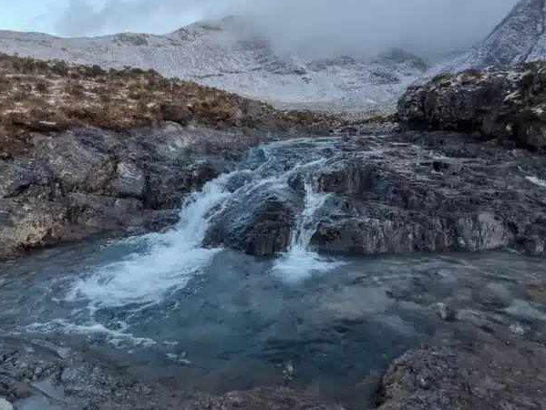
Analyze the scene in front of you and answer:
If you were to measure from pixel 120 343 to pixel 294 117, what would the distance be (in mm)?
41648

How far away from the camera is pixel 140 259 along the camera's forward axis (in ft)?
47.1

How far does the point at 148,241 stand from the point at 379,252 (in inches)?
346

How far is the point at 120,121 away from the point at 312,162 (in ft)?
39.6

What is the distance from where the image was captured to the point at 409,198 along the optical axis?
639 inches

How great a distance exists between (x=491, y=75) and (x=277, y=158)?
1722 centimetres

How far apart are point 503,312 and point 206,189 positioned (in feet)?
46.5

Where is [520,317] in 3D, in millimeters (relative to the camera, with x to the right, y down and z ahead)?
(5640, 2557, 9376)

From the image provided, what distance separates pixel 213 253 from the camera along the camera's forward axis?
14984 millimetres

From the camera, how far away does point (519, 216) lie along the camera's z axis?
14.7 metres

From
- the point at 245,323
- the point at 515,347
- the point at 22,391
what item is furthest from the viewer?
the point at 245,323

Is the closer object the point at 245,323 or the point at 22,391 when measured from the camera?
the point at 22,391

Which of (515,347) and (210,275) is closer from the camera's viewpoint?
(515,347)

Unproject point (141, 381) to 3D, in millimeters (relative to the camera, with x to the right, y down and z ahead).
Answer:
(-2402, 3220, 7471)

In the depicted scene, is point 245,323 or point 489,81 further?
point 489,81

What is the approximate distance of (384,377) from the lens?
7287 mm

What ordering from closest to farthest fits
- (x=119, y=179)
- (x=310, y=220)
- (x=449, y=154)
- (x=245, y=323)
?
(x=245, y=323)
(x=310, y=220)
(x=119, y=179)
(x=449, y=154)

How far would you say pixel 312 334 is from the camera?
30.7 feet

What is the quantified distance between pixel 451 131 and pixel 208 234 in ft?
71.5

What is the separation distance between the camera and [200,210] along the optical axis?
18739 millimetres

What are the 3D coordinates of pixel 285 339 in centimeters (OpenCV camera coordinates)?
(28, 303, 924)

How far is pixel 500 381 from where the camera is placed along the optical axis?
6.77m

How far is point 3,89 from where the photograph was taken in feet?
80.8
